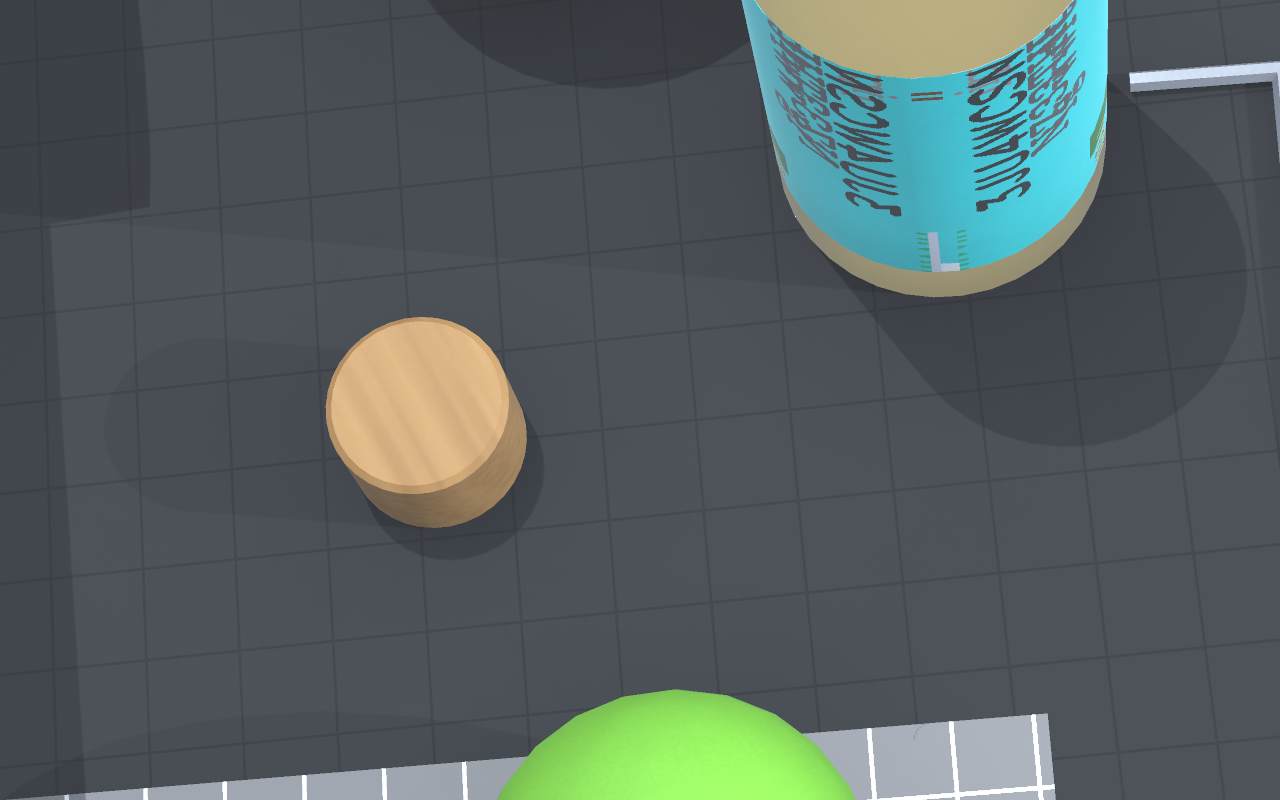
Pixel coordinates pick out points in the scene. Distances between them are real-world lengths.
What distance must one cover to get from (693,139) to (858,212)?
6.2 cm

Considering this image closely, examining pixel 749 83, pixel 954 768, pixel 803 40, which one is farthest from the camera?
pixel 749 83

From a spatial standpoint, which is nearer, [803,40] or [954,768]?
[803,40]

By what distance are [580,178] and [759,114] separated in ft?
0.125

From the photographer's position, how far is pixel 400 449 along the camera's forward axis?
71.1 cm

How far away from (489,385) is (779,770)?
10.4cm

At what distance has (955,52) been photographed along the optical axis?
0.621 meters

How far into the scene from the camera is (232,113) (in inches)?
30.12

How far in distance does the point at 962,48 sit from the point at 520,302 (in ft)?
0.500

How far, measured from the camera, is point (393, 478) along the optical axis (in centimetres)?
71.0

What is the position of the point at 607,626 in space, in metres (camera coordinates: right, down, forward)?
(-0.006, 0.044, 0.724)

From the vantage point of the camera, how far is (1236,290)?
0.730 m

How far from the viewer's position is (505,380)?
71.4 centimetres

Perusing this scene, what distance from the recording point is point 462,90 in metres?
0.761

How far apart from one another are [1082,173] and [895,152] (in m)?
0.063

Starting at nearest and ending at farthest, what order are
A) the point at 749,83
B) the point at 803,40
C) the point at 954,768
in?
the point at 803,40
the point at 954,768
the point at 749,83

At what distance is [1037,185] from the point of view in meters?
0.694

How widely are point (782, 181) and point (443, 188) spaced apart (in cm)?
6.9

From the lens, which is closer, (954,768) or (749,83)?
(954,768)

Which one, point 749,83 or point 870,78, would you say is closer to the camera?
point 870,78

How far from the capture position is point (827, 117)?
66.0cm

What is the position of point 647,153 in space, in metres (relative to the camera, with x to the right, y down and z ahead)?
(0.002, -0.049, 0.752)

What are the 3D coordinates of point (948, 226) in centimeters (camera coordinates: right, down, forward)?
(5.7, -3.2, 69.8)
